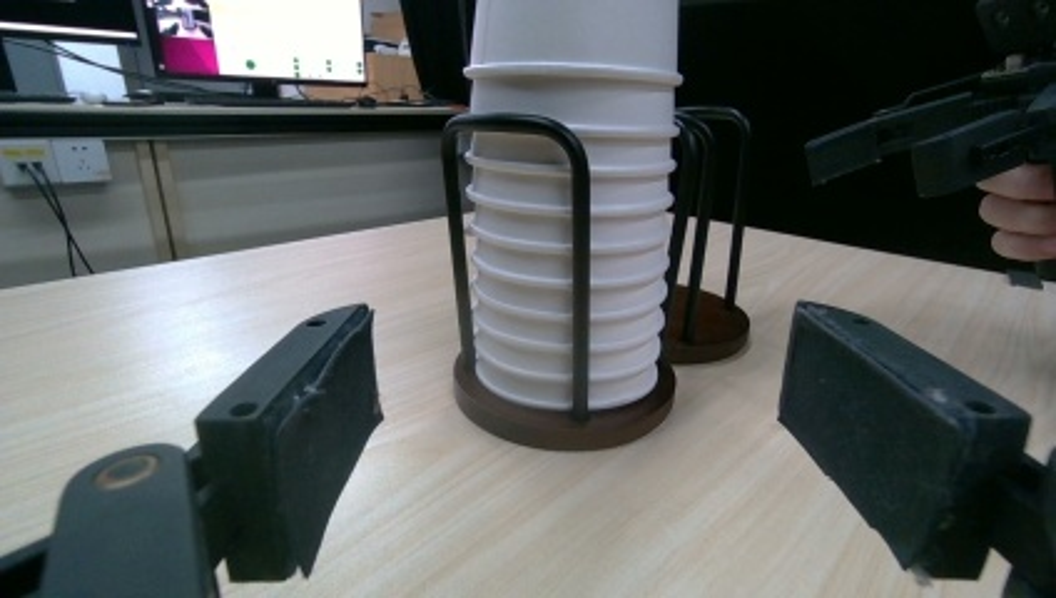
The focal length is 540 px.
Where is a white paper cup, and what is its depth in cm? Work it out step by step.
Location: (613, 31)
Endpoints: (474, 34), (676, 34)
Span in the image = 676 - 474 = 202 px
Real span ~ 7.4 cm
Depth = focal length * real span / span in the image = 540 * 7.4 / 202 = 19.8 cm
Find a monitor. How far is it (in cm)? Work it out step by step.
Location: (262, 43)
Endpoints: (150, 47), (362, 47)
Span in the image = 362 - 150 = 212 px
Real span ~ 61.3 cm
Depth = focal length * real span / span in the image = 540 * 61.3 / 212 = 156.1 cm
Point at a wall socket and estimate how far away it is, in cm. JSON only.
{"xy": [70, 158], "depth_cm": 110.5}
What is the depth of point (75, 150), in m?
1.109
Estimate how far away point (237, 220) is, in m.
1.372
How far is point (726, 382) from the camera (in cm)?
27.9
